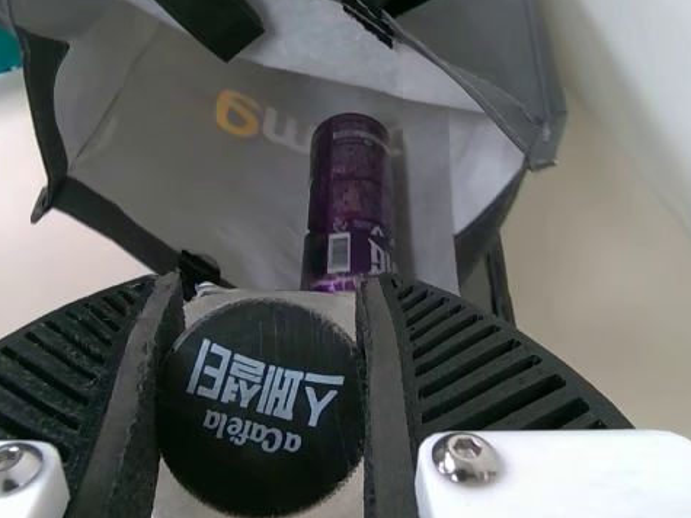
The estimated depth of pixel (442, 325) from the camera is 9.9 centimetres.
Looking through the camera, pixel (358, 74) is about 25.7 centimetres away.
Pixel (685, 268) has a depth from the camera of 39.9 centimetres.
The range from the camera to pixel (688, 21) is 35.7 centimetres.
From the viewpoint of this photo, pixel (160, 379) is 9.6 centimetres away.
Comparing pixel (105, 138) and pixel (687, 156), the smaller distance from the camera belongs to pixel (105, 138).
